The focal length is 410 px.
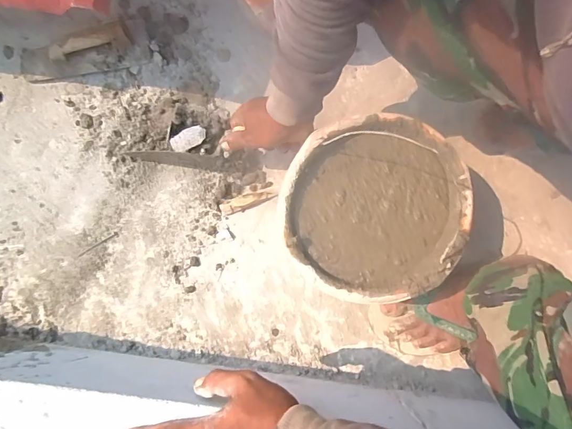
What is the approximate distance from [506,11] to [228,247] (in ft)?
1.631

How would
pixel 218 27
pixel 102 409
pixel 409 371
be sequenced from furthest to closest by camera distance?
pixel 218 27, pixel 409 371, pixel 102 409

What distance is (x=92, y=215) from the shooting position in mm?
693

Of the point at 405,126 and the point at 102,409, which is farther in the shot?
the point at 405,126

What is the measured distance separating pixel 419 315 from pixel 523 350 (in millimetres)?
180

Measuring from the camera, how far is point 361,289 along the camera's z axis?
20.06 inches

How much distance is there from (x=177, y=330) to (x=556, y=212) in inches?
26.67

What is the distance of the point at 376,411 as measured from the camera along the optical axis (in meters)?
0.492

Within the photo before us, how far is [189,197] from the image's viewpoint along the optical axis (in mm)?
699

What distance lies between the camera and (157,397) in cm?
43.3

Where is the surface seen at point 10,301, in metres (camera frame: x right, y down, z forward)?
(-0.448, 0.141, 0.659)

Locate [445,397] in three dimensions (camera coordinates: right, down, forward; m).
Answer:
(0.242, 0.277, 0.615)

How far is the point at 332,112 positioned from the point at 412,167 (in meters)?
0.234

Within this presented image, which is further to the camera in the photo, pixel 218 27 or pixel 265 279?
pixel 218 27

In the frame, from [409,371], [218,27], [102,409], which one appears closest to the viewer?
[102,409]

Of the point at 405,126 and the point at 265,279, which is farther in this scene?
the point at 265,279

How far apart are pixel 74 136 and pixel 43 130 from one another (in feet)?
0.189

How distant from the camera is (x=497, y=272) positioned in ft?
1.926

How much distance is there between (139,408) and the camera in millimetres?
424

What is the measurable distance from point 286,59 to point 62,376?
1.457ft

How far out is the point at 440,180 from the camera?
0.554 meters

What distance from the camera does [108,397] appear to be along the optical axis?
0.427m

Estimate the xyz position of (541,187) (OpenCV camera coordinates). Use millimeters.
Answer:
(447, -47, 709)
